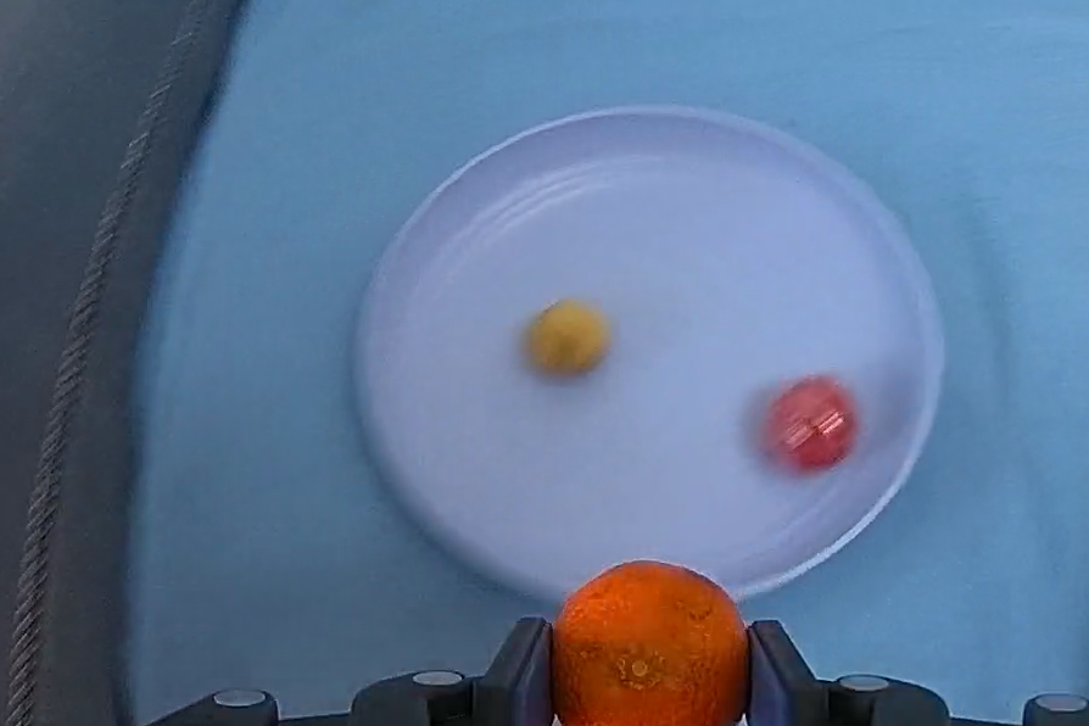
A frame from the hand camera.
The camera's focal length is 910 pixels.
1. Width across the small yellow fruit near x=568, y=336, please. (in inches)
1.2 in
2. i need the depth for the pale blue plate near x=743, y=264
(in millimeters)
341 mm
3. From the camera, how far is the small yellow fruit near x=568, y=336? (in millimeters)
309 mm
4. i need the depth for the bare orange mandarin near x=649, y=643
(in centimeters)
13.1 cm
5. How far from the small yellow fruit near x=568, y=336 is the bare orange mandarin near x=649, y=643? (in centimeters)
19.0 cm
